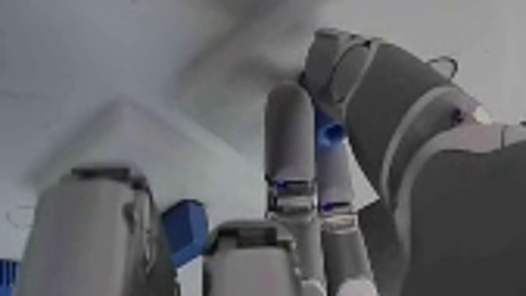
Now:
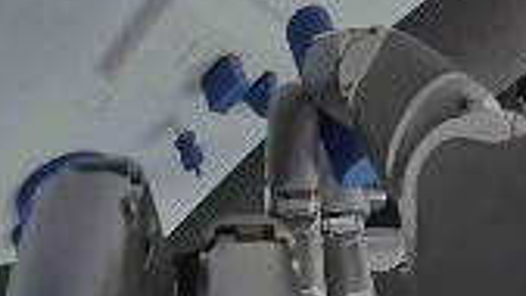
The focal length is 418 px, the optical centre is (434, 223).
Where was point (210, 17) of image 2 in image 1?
[168, 151]
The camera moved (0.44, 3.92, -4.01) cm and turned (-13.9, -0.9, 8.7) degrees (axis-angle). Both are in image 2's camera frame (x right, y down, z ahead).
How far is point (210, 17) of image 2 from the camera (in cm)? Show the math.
Same point in image 1: (168, 151)
Lens distortion: too large to triangulate
Depth by eye ≈ 16.6 cm
